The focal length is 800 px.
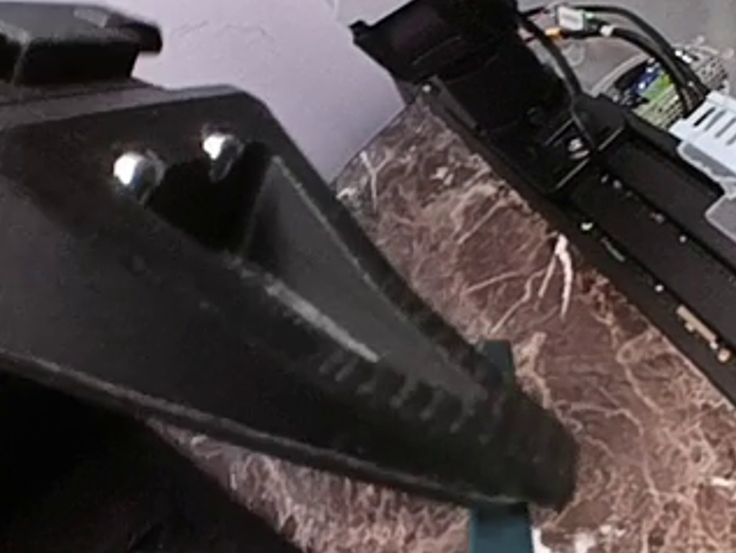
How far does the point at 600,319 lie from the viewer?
39.8 centimetres

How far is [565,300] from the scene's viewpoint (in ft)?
1.385

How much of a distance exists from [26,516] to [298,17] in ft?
2.044

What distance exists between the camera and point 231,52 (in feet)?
2.242

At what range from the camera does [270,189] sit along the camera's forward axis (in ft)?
0.386

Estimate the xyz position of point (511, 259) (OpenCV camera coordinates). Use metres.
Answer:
(0.086, -0.011, 0.471)

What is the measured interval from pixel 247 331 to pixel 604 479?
0.301 meters

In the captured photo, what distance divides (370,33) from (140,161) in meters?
0.379

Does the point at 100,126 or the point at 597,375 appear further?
the point at 597,375

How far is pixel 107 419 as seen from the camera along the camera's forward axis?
0.141 meters

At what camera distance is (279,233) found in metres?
0.117

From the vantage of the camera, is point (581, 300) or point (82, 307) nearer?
point (82, 307)

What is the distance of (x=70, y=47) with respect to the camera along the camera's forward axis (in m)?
0.110

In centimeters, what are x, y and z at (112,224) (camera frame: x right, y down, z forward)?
(-2.5, -0.5, 7.5)

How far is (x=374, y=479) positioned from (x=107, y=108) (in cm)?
5.3

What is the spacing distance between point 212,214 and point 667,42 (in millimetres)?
446

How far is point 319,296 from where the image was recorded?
11.3 centimetres

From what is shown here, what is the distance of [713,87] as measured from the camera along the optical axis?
0.435 metres

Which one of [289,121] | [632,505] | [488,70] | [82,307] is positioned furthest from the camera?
[289,121]

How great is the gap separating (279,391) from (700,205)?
366mm

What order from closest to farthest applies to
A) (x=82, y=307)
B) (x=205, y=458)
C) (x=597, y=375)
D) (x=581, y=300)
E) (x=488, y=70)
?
1. (x=82, y=307)
2. (x=597, y=375)
3. (x=581, y=300)
4. (x=488, y=70)
5. (x=205, y=458)

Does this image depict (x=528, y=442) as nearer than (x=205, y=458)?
Yes

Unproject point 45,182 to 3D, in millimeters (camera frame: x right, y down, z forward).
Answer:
(-31, -9, 72)
